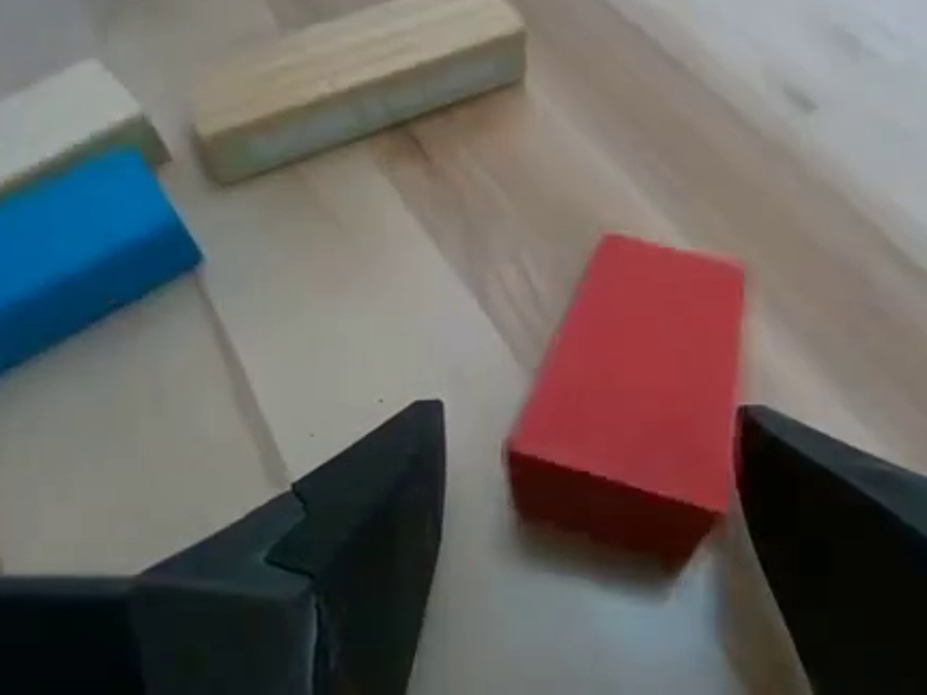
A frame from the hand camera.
The red block: how wide?
1. 2.3in 2. 4.6in 3. 1.1in
3.
